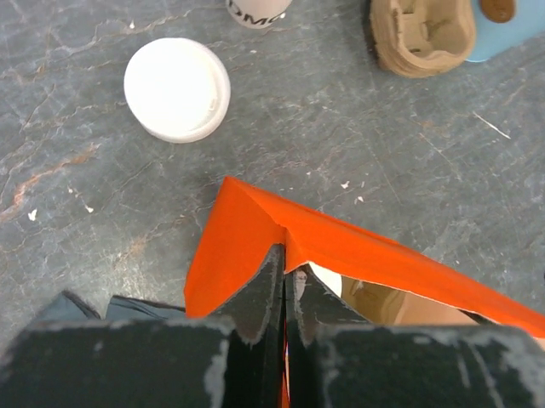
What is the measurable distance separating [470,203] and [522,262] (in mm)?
119

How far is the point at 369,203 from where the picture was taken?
1.411 feet

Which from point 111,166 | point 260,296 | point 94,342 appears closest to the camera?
point 94,342

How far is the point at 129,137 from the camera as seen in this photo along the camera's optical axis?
36.9 cm

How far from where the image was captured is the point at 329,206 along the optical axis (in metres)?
0.418

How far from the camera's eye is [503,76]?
0.483 meters

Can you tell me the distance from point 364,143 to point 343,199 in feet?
0.237

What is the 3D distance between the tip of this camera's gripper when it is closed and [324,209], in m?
0.272

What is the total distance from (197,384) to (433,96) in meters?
0.497

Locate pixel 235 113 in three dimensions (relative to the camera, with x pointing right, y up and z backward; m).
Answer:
(-0.039, 0.096, -0.394)

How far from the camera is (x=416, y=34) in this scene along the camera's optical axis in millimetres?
415

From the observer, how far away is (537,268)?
0.490 meters

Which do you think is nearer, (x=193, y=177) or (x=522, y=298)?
(x=193, y=177)

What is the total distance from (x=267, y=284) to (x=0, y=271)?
1.128ft

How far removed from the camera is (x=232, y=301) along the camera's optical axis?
0.298 ft

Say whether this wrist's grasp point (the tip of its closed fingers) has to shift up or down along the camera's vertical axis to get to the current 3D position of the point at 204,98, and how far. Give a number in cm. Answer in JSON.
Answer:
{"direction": "up", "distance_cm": 11.8}

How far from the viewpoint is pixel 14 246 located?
343mm

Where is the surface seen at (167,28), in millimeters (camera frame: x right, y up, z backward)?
(-107, 179, -379)

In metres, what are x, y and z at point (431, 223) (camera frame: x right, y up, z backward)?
(0.199, -0.025, -0.450)

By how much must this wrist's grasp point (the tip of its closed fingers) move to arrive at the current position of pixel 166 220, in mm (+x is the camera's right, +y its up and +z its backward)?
(-111, 2, -227)

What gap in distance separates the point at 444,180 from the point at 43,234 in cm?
44.8

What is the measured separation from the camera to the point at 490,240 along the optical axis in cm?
47.2

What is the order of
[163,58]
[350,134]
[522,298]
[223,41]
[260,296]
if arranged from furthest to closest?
1. [522,298]
2. [350,134]
3. [223,41]
4. [163,58]
5. [260,296]

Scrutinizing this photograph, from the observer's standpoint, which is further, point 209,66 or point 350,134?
point 350,134

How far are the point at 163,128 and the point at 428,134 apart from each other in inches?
12.43

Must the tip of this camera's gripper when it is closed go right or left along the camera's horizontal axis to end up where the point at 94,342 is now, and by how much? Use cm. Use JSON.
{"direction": "left", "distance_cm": 2.1}

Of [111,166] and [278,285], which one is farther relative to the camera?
[111,166]
